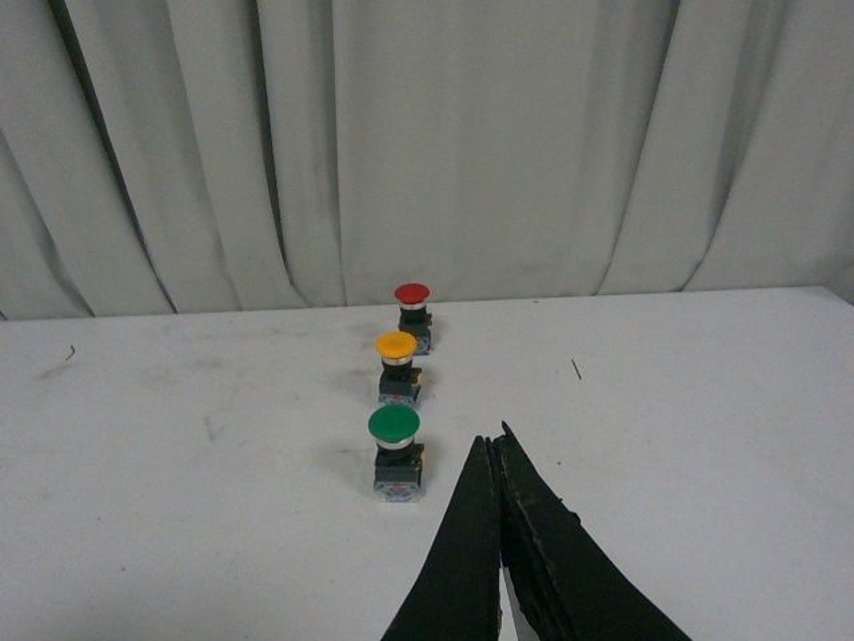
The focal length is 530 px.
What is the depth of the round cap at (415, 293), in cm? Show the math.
Actual span ≈ 3.6 cm
Opposite edges: (395, 293), (429, 293)
Span in the image = 429 - 395 = 34 px
Depth = focal length × actual span / span in the image = 530 × 3.6 / 34 = 56.1 cm
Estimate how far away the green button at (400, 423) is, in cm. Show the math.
Actual span ≈ 3.8 cm
Opposite edges: (368, 423), (419, 423)
Span in the image = 419 - 368 = 51 px
Depth = focal length × actual span / span in the image = 530 × 3.8 / 51 = 39.5 cm
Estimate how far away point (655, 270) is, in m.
0.682
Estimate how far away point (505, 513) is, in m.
0.082
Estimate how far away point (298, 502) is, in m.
0.429
